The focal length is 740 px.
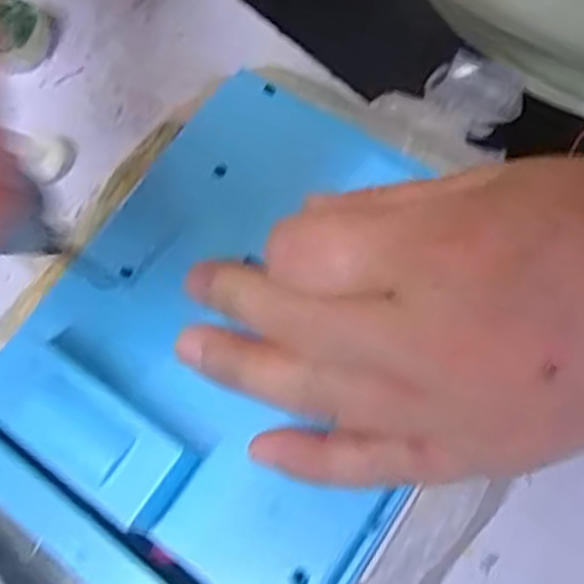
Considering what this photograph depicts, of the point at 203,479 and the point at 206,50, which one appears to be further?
the point at 206,50

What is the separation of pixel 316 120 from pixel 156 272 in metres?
0.076

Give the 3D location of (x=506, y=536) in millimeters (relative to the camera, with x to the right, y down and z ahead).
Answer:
(71, 79, 252)

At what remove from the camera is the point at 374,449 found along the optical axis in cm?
19.3

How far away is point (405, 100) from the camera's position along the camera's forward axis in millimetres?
269

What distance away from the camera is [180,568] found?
20.9cm

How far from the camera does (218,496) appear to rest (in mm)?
214

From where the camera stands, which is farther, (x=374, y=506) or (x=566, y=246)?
(x=374, y=506)

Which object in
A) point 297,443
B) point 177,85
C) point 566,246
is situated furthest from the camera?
point 177,85

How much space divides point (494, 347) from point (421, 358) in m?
0.017

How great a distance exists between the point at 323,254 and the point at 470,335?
0.040m

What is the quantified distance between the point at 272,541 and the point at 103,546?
4.6 centimetres

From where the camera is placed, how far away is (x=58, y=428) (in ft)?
0.699

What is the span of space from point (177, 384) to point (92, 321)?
0.035 m

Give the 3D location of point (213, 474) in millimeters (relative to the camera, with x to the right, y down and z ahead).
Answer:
(-22, 50, 216)

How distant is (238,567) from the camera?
0.206m

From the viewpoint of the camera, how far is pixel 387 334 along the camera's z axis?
17.4cm

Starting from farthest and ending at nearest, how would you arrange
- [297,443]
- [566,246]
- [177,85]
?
[177,85], [297,443], [566,246]

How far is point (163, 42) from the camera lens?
334 mm

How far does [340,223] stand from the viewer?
0.577 feet

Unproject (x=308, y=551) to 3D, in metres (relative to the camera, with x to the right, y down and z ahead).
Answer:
(0.005, 0.067, 0.205)

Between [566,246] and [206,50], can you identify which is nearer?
[566,246]

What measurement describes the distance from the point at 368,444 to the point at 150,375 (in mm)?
71
